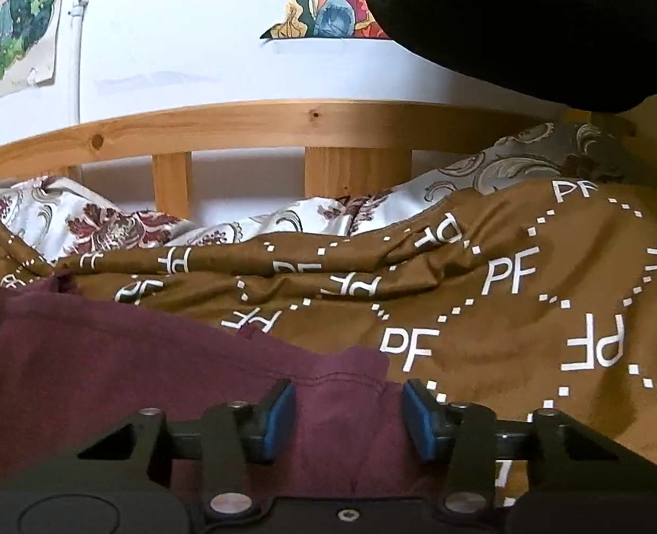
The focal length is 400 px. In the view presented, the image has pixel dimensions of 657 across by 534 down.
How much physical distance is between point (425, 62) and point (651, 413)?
45.7 centimetres

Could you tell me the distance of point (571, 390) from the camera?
14.4cm

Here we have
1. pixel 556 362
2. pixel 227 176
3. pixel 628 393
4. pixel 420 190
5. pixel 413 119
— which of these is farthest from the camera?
pixel 227 176

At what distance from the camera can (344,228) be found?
34.9 cm

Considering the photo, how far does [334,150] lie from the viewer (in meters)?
0.43

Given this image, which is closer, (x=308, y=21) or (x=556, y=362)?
(x=556, y=362)

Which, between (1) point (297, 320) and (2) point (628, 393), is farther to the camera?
(1) point (297, 320)

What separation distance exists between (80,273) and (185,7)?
376 mm

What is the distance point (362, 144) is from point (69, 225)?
14.38 inches

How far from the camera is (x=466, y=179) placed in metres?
0.32

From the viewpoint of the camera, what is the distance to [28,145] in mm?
441

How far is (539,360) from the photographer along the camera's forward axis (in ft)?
0.53

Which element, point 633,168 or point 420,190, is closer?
point 633,168

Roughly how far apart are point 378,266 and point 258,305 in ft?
0.27

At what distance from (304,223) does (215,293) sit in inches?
6.06

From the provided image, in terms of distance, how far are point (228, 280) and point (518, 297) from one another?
0.18 m

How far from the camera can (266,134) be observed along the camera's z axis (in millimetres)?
424

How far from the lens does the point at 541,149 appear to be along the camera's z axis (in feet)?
0.94

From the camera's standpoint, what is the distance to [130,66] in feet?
1.52

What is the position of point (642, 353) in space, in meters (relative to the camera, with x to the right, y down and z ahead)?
(0.133, 0.035, 0.128)

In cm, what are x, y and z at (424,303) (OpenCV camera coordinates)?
(5.5, 2.0, 22.3)

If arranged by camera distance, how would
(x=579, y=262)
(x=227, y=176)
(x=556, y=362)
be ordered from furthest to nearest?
(x=227, y=176) → (x=579, y=262) → (x=556, y=362)

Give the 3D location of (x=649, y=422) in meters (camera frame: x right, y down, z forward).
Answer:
(0.123, 0.058, 0.108)
